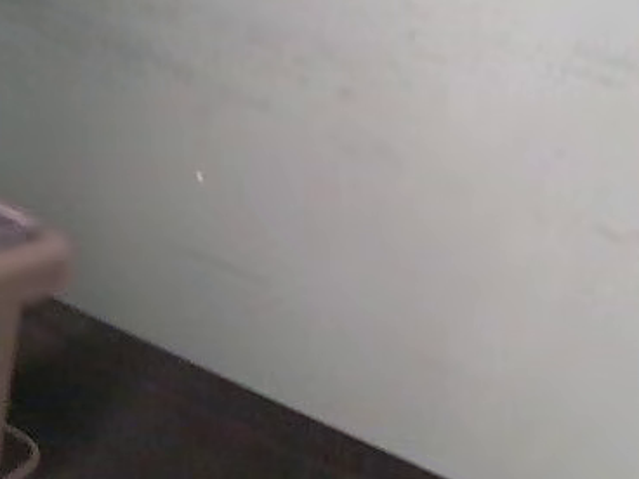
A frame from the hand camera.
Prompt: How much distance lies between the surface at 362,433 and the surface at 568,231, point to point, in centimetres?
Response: 32.8 centimetres.

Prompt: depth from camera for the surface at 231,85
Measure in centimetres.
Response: 75.0 centimetres.

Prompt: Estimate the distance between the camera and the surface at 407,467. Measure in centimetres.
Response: 43.5 centimetres.

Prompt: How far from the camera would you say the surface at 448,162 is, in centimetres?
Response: 70.2 centimetres.

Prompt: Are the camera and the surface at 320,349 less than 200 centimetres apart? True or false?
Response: True.

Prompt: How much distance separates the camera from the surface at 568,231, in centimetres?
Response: 68.3 centimetres.

